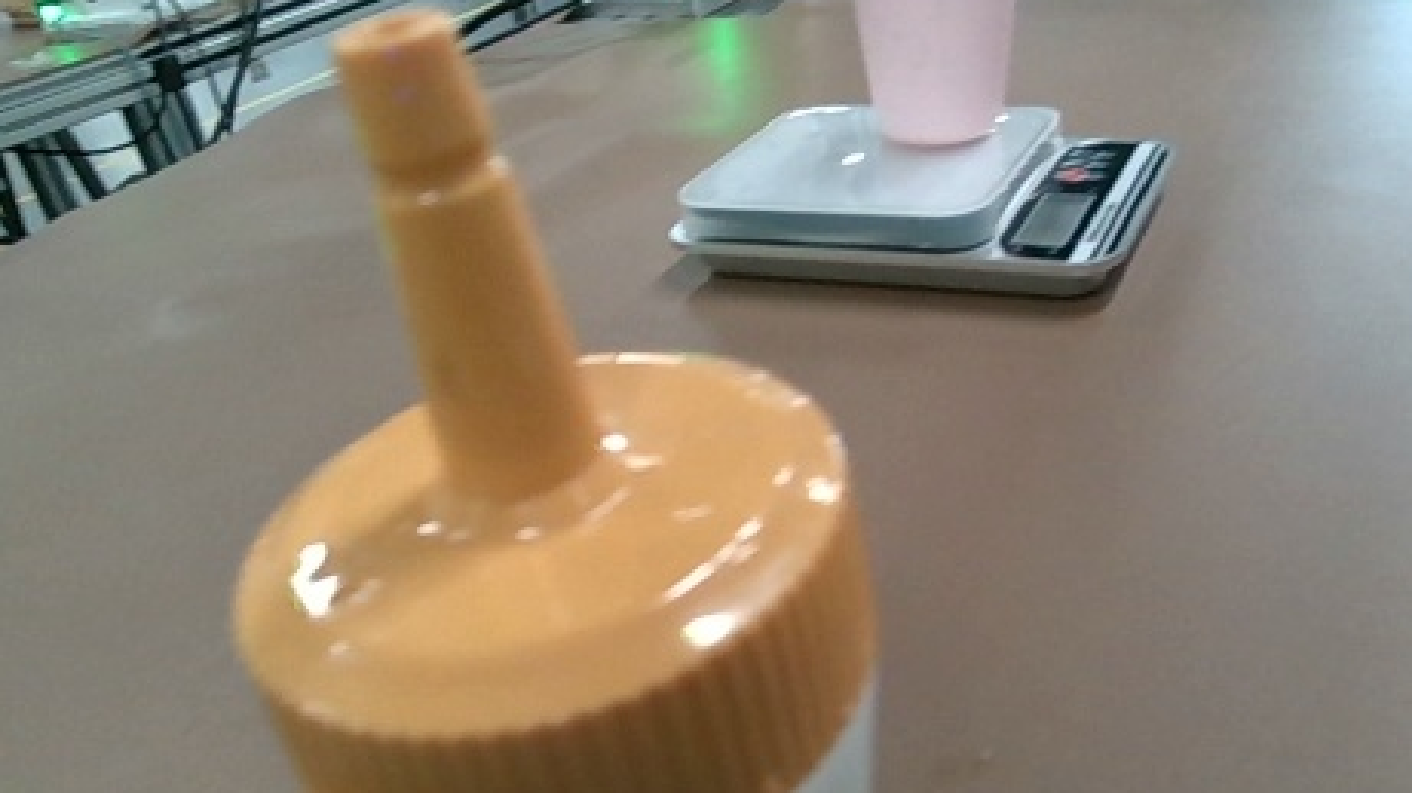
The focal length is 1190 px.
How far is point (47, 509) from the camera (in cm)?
44.1
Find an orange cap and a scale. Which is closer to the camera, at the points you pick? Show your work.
Orange cap: at (558, 626), depth ≈ 8.4 cm
Scale: at (1021, 212), depth ≈ 50.0 cm
Comparison: 8.4 < 50.0
Answer: orange cap
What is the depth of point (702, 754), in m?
0.085
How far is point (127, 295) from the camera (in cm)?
62.7
